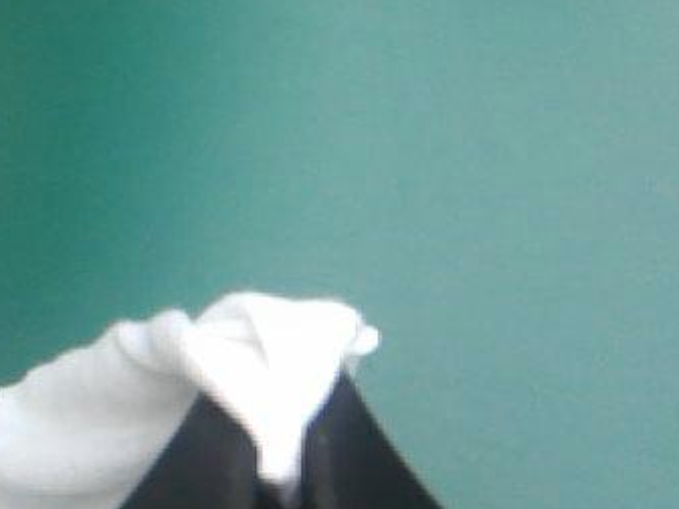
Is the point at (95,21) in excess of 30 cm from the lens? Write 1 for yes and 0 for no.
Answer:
1
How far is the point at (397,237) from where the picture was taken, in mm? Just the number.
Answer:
405
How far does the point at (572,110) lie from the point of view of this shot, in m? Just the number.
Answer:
0.424
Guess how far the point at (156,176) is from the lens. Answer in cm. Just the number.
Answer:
41.9
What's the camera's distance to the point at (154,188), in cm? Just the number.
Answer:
41.6
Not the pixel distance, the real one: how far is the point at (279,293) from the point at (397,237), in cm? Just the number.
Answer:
5.2
